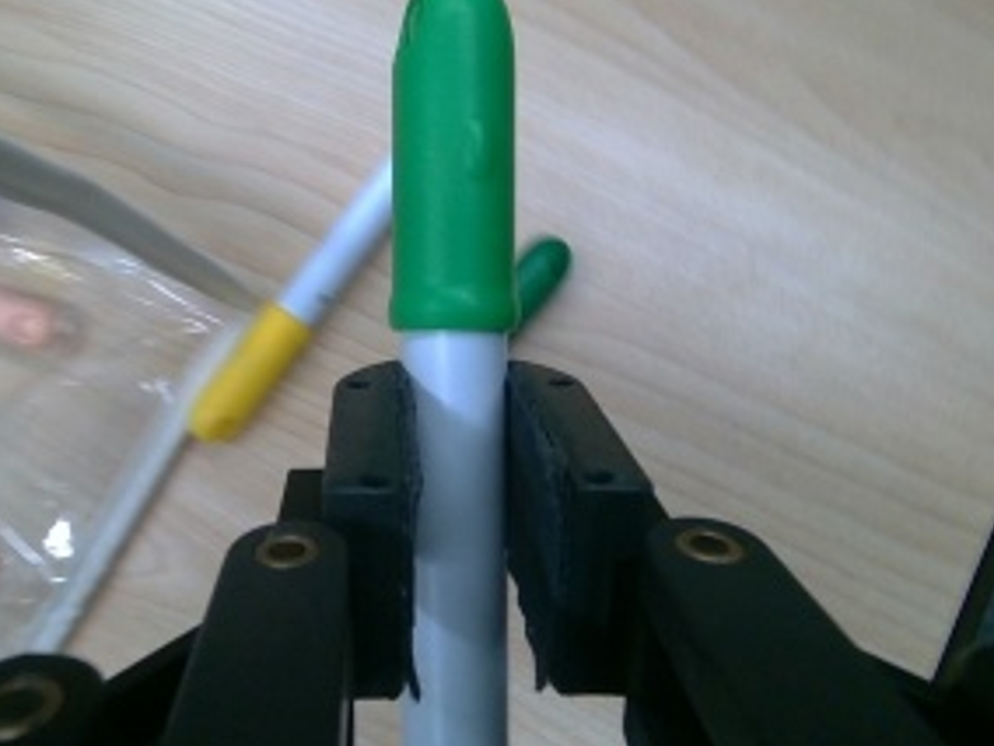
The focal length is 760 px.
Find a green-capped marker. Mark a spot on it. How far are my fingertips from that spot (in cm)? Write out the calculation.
Where the fingertips would meet: at (450, 415), depth ≈ 11.2 cm
Green-capped marker: at (453, 162), depth ≈ 10.6 cm
Ahead = object depth − fingertip depth = 10.6 − 11.2 = -0.6 cm
Right of the fingertips ≈ 0.0 cm
Down from the fingertips ≈ -3.5 cm
Total distance = √(ahead² + right² + down²) = √((-0.6)² + 0.0² + (-3.5)²) = 3.6 cm
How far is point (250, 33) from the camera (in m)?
0.27
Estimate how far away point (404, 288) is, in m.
0.11
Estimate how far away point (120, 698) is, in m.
0.06
